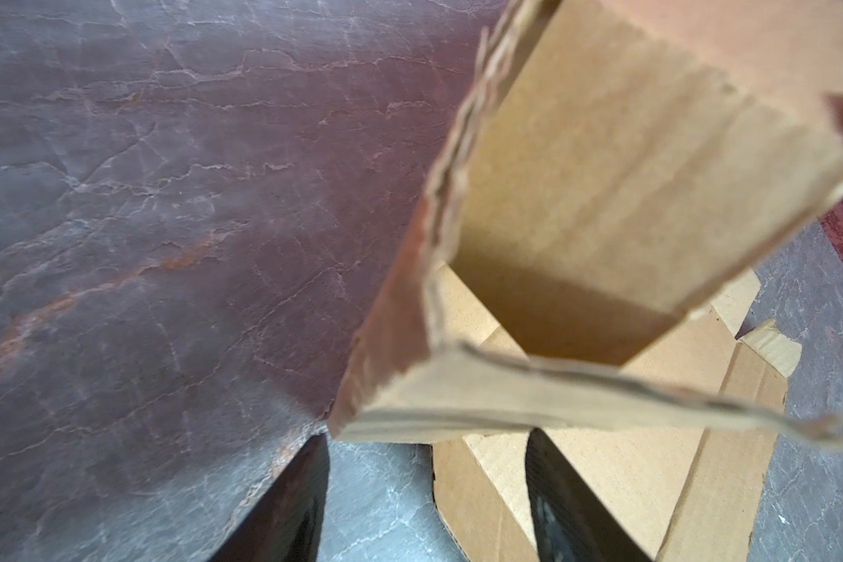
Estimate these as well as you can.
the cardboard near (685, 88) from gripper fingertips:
3.7in.
